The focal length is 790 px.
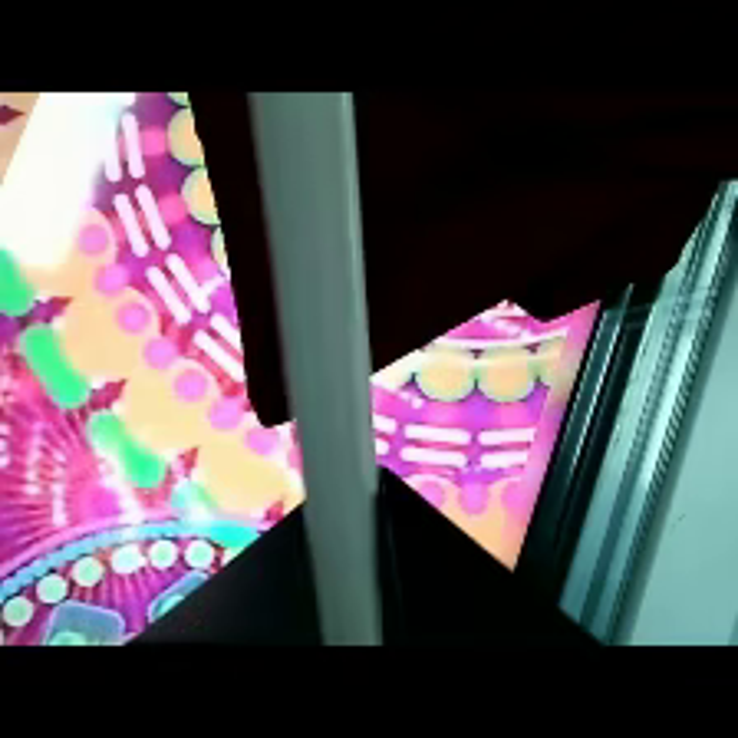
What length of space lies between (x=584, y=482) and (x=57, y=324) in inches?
12.26

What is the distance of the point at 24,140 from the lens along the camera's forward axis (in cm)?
42.8

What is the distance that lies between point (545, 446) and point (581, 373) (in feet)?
0.160

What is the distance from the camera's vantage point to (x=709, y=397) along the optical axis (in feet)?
1.534

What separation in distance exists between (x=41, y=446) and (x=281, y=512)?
13.5cm

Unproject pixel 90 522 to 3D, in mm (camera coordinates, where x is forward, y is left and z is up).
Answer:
(428, 137, -76)

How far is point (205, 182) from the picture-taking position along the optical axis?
1.447 feet

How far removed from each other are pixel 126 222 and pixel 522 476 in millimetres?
265

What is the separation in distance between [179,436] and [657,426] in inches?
10.92

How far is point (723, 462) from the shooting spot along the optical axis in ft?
1.529

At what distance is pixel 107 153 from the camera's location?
43.4 cm

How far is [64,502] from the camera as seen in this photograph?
0.427 m

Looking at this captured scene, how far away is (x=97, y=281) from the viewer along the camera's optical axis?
0.433m

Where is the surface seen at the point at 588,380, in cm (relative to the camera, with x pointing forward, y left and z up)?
(46.6, -14.3, 0.1)

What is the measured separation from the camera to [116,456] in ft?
1.416

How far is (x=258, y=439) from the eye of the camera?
17.38 inches

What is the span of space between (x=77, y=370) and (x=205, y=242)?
0.099 metres

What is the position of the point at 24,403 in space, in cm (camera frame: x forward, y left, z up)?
(42.6, 17.2, -1.2)
